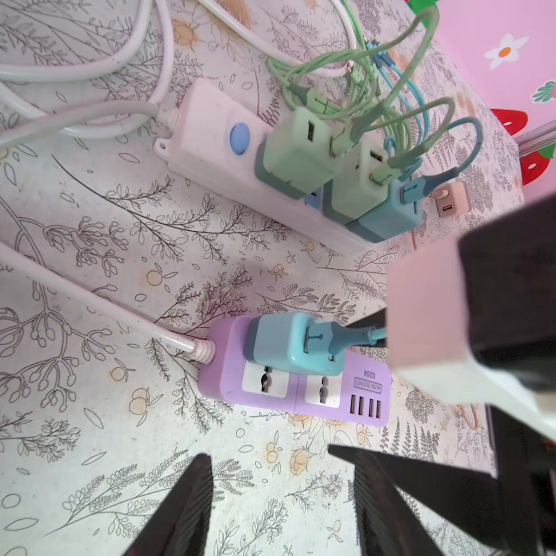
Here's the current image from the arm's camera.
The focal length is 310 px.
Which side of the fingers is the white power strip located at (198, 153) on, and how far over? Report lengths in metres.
Left 0.053 meters
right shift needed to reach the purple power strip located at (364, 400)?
Yes
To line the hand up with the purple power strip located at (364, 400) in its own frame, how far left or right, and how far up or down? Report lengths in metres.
Right 0.060 meters, down 0.093 meters
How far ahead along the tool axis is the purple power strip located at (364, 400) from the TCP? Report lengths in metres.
0.115 meters
